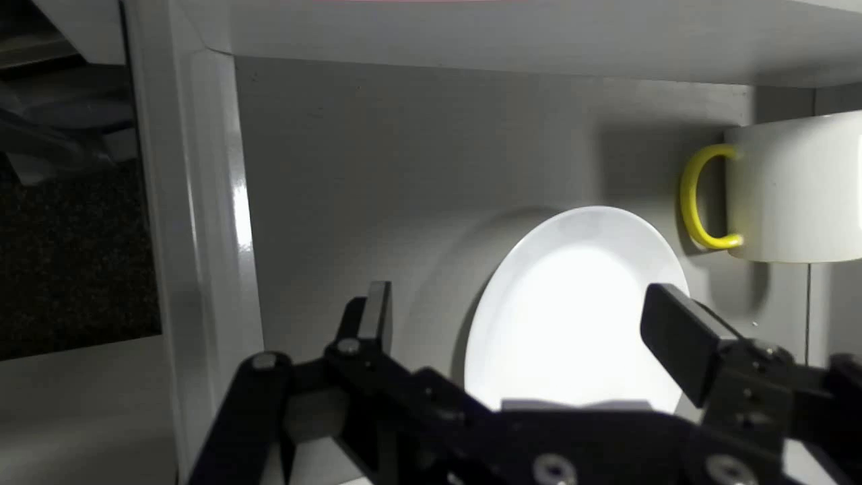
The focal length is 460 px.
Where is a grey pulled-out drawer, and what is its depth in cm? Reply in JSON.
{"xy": [376, 148], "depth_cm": 24.4}
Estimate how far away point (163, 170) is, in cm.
14.6
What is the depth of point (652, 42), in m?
0.231
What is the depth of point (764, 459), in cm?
7.0
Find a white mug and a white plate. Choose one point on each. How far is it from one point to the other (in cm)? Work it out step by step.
White mug: pixel (795, 189), depth ≈ 30.8 cm
White plate: pixel (572, 316), depth ≈ 30.7 cm
Difference across the image ≈ 17.1 cm
Depth difference = 30.8 - 30.7 = 0.1 cm
Straight-line distance = √(difference across the image² + depth difference²) = √(17.1² + 0.1²) = 17.1 cm
